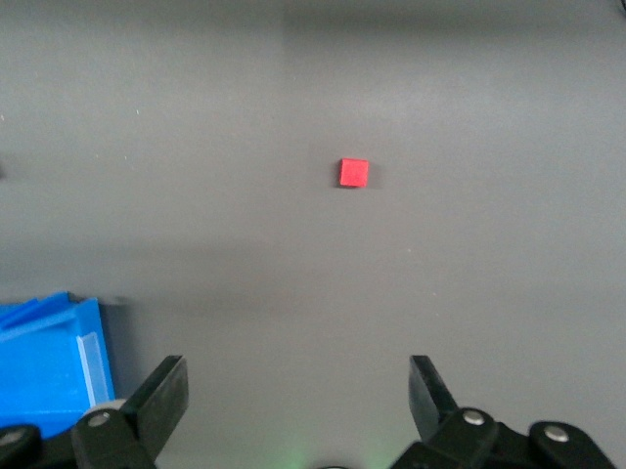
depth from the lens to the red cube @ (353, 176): 54.4 centimetres.
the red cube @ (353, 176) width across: 3.8 centimetres.
